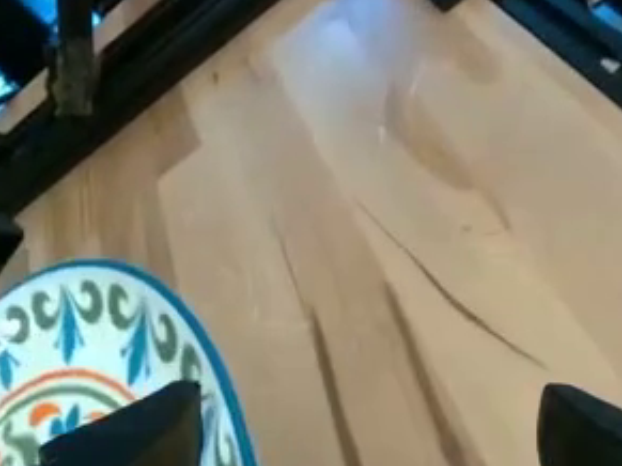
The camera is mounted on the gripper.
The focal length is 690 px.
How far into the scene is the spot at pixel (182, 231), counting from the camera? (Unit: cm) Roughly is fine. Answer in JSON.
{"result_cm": 34}

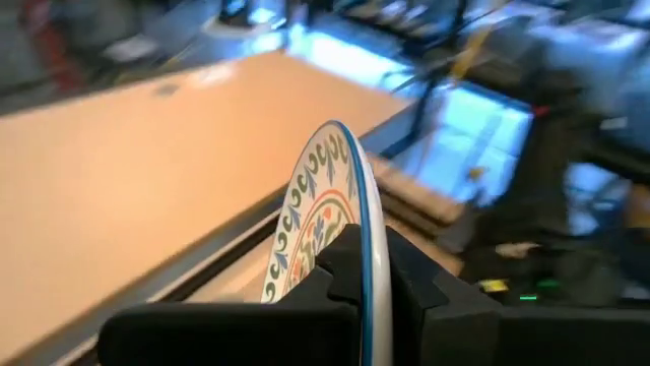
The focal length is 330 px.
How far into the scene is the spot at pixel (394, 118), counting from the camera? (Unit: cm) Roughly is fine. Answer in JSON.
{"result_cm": 135}

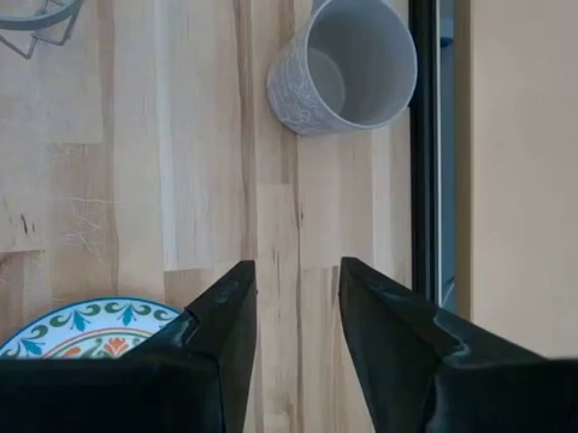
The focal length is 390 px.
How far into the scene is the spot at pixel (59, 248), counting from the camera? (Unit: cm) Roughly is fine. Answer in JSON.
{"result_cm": 29}

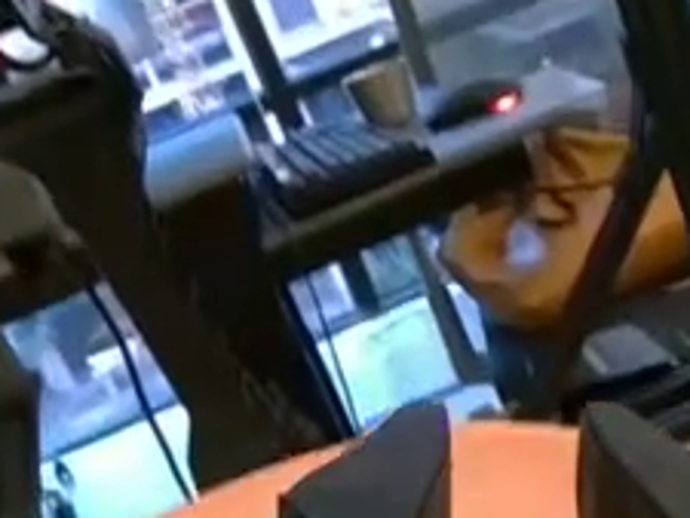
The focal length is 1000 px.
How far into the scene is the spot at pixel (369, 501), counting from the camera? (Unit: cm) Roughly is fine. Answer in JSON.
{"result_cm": 8}

